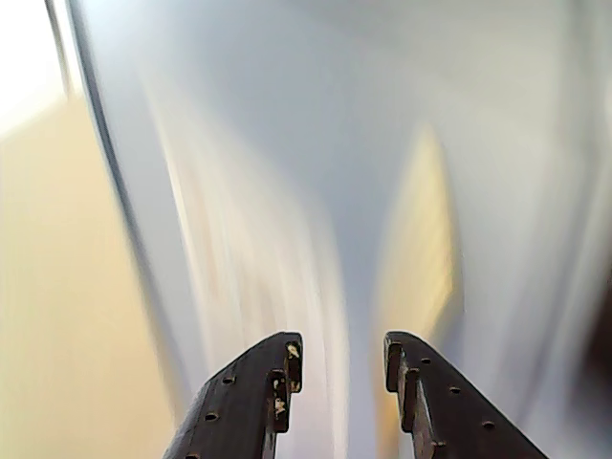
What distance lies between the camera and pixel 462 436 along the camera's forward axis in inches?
3.92

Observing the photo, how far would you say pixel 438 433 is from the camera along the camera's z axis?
101 millimetres
